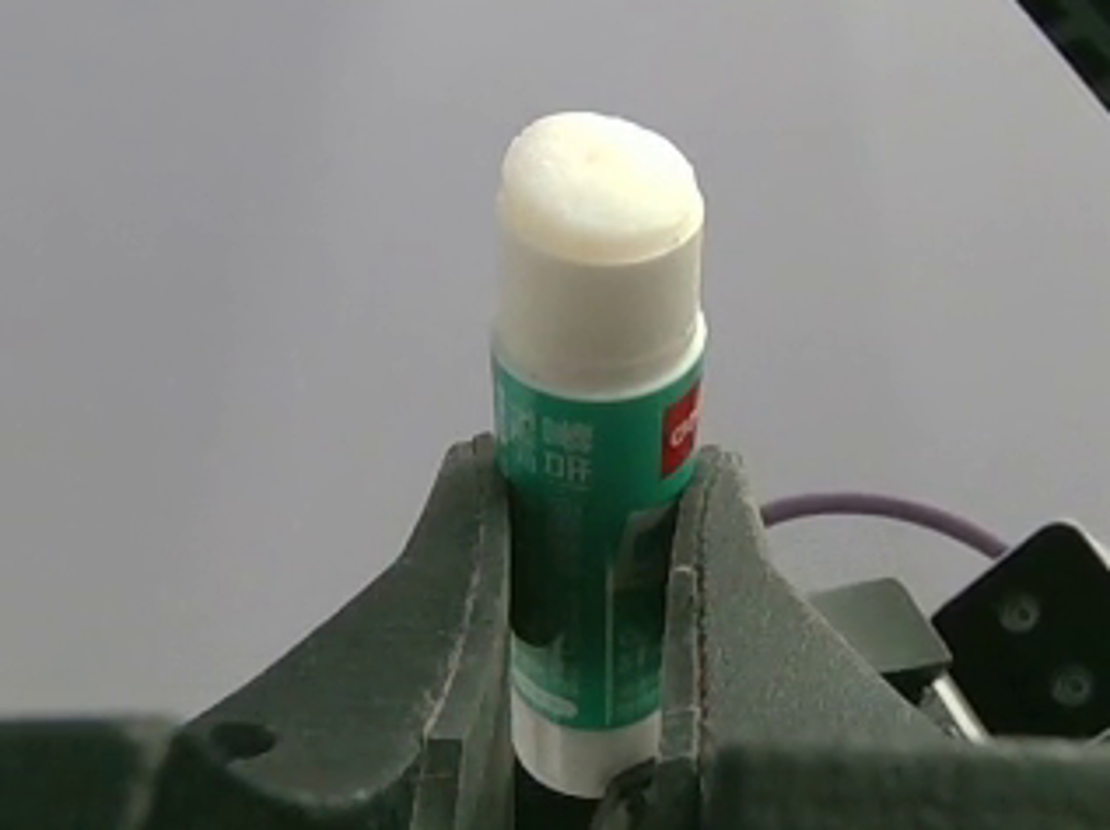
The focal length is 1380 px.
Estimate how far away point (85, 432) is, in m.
0.74
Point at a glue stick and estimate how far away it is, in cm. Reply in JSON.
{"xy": [604, 334], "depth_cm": 11.5}
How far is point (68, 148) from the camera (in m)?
0.75
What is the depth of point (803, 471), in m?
0.84
